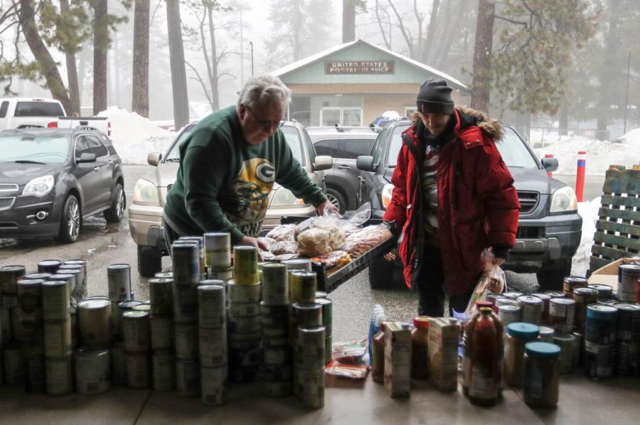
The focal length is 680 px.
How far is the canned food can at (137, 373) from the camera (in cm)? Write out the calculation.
Edges: (137, 353), (137, 389)
Actual size ≈ 14.8 cm
Size in pixels = 389 − 353 = 36 px
Distance = focal length × actual size ÷ size in pixels = 680 × 14.8 ÷ 36 = 279.6 cm
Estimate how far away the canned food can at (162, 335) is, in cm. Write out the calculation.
Edges: (162, 318), (162, 350)
Actual size ≈ 13.1 cm
Size in pixels = 350 − 318 = 32 px
Distance = focal length × actual size ÷ size in pixels = 680 × 13.1 ÷ 32 = 278.4 cm
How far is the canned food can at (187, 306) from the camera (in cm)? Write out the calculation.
Edges: (185, 284), (185, 324)
Actual size ≈ 15.9 cm
Size in pixels = 324 − 284 = 40 px
Distance = focal length × actual size ÷ size in pixels = 680 × 15.9 ÷ 40 = 270.3 cm
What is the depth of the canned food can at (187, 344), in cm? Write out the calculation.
Edges: (186, 324), (186, 360)
Actual size ≈ 14.2 cm
Size in pixels = 360 − 324 = 36 px
Distance = focal length × actual size ÷ size in pixels = 680 × 14.2 ÷ 36 = 268.2 cm
